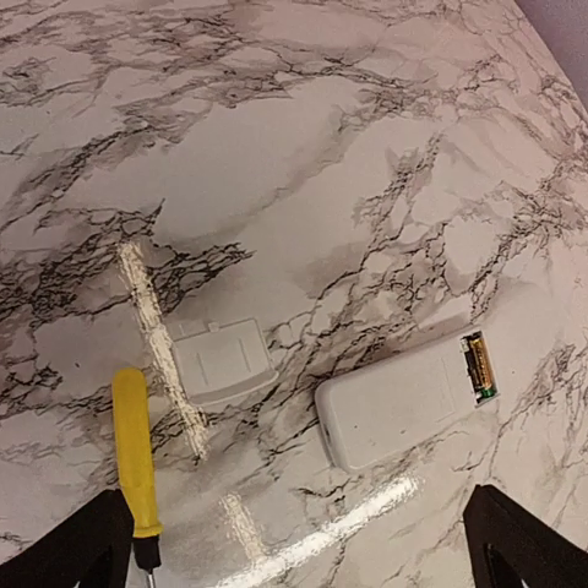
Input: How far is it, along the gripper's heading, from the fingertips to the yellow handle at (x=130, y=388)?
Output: 84 millimetres
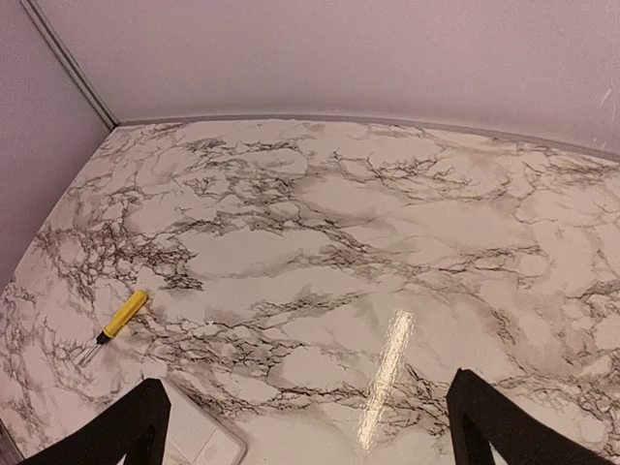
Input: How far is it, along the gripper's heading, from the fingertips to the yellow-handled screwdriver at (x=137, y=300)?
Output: 258 millimetres
